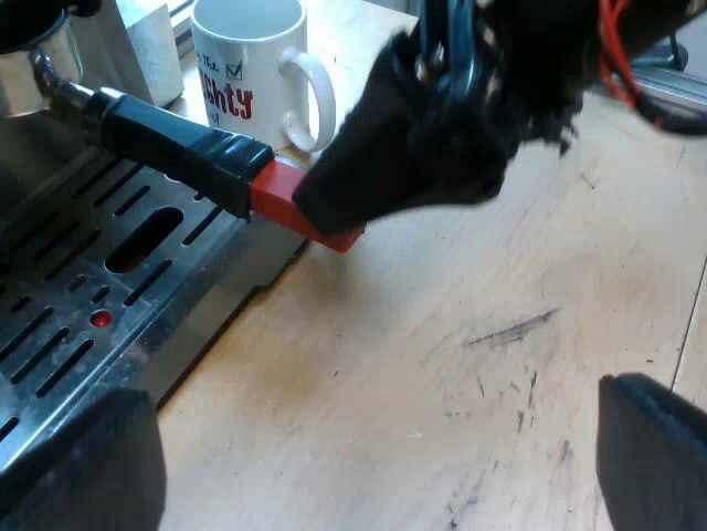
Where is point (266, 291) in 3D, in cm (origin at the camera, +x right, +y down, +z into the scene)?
(-6.2, 0.6, 43.2)

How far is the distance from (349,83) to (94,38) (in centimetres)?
23.9

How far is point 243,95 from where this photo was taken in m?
0.477

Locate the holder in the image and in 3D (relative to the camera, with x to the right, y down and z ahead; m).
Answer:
[44,61], at (-0.133, -0.093, 0.283)

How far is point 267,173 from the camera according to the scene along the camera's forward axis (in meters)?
0.273

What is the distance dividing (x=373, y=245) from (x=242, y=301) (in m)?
0.099

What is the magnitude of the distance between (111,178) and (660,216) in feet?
1.244

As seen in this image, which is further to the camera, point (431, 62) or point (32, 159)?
point (32, 159)

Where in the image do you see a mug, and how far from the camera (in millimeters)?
(249, 66), 459 millimeters

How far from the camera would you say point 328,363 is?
0.399 meters

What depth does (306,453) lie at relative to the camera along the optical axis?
1.187 feet

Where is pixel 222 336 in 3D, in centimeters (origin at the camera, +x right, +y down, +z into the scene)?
(-8.5, 3.3, 40.8)

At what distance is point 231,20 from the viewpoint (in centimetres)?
50.4

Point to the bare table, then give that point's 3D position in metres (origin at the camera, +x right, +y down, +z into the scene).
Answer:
[475,365], at (0.068, 0.050, 0.402)

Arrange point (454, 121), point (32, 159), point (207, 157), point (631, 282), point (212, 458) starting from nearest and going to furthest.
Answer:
point (454, 121)
point (207, 157)
point (212, 458)
point (32, 159)
point (631, 282)

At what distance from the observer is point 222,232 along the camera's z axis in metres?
0.384

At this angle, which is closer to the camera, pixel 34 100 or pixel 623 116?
pixel 34 100

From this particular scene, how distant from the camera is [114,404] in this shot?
0.106 meters

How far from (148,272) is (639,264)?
1.048 feet

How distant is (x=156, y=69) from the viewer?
51.8 centimetres
